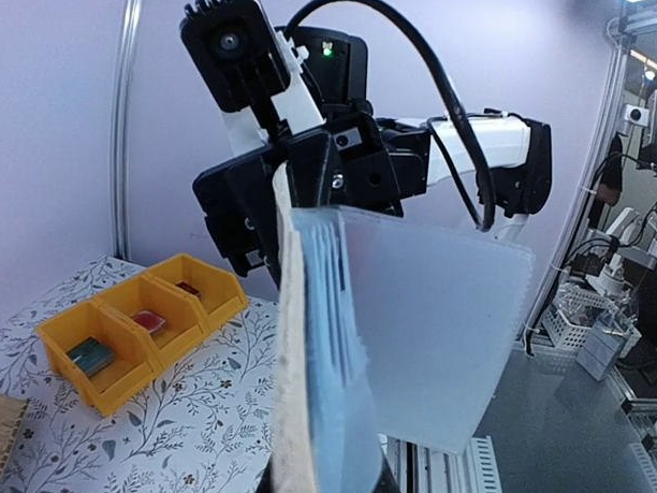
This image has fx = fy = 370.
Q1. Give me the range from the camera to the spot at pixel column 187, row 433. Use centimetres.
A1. around 42.4 centimetres

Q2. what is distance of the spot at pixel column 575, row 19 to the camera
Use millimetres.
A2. around 514 millimetres

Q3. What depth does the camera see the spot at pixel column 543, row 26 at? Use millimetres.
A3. around 535 millimetres

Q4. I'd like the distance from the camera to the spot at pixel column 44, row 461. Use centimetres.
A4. around 30.8 centimetres

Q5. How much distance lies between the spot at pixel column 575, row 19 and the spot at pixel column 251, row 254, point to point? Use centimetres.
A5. around 76.8 centimetres

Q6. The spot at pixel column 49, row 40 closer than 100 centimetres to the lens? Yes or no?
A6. yes

